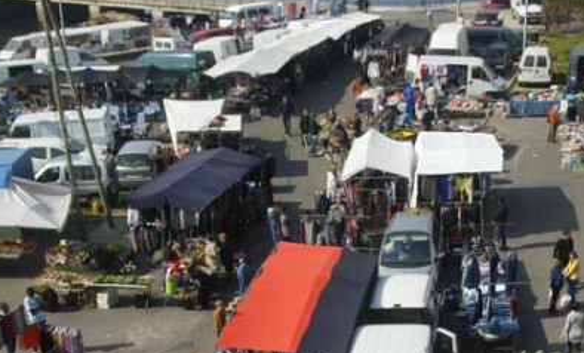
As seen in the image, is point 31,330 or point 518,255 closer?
point 31,330

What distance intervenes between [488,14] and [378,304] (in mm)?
37664

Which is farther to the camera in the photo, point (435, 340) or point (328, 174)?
point (328, 174)

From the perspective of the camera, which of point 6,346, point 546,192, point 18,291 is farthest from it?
point 546,192

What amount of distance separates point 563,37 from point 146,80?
71.0ft

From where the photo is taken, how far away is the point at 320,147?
2957 cm

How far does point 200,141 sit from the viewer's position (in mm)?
27791

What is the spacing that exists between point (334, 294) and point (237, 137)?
1315 cm

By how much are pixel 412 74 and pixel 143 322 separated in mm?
21388

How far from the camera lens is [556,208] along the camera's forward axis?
2395cm

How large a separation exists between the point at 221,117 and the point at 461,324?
43.8ft

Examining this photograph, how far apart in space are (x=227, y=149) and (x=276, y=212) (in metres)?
3.81

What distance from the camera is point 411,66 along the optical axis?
122 feet

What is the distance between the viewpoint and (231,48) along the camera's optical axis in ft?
133

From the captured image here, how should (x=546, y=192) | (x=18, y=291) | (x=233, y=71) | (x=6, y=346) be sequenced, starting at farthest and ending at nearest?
(x=233, y=71) → (x=546, y=192) → (x=18, y=291) → (x=6, y=346)

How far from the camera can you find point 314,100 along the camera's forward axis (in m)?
36.6

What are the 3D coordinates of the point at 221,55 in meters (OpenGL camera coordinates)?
(-3.12, 5.25, -39.68)

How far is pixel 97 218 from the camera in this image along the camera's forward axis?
80.0 ft

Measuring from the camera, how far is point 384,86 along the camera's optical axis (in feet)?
121

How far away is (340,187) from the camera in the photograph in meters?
22.5

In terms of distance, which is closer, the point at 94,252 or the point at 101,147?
the point at 94,252

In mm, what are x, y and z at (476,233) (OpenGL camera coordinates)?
(4249, -1353, -21340)

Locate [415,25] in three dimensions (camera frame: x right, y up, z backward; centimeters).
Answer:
(667, 817, -5125)
